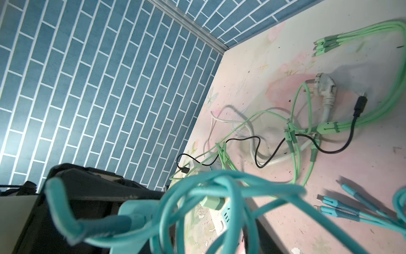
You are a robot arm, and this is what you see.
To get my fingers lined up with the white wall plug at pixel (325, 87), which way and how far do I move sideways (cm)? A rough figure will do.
18 cm to the right
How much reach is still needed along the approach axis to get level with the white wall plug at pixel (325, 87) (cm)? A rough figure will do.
About 15 cm
